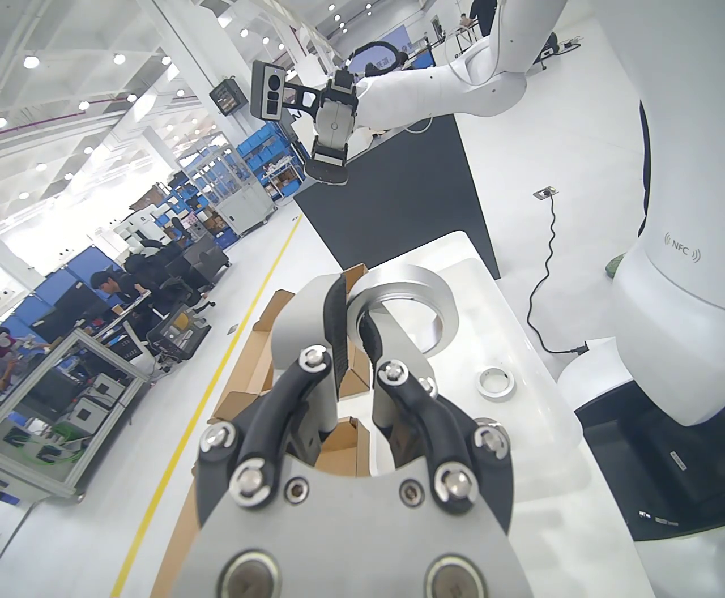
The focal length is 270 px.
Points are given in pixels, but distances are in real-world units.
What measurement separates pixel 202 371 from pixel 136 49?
20.798 feet

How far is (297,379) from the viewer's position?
81mm

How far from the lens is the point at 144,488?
1677 millimetres

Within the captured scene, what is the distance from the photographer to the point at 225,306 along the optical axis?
3.423 m

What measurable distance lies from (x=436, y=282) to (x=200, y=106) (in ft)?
24.955

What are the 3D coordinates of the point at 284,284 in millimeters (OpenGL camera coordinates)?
(-757, 197, -2956)

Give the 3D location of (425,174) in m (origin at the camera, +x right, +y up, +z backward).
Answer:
(0.298, 0.532, -1.115)

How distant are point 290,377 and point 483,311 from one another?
1.497 ft

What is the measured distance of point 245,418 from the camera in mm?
76

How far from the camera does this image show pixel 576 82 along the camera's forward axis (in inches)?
111.85

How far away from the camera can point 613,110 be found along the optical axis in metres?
2.060

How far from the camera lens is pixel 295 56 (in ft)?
18.694

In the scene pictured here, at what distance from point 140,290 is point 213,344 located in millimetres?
1176

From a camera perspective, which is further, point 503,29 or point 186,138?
point 186,138

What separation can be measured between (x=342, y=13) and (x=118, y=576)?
8.879 metres

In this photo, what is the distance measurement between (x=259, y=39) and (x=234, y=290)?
19.002 feet

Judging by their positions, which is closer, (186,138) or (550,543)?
(550,543)

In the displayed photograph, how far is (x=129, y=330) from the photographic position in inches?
105.23

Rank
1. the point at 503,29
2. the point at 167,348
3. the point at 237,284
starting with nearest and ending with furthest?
1. the point at 503,29
2. the point at 167,348
3. the point at 237,284

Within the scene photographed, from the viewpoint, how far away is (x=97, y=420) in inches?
90.73

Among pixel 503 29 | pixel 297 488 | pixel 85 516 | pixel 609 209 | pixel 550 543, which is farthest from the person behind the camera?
pixel 85 516

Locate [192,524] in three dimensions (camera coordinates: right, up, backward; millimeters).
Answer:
(-316, -436, -501)

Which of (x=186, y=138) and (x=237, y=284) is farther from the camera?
(x=186, y=138)
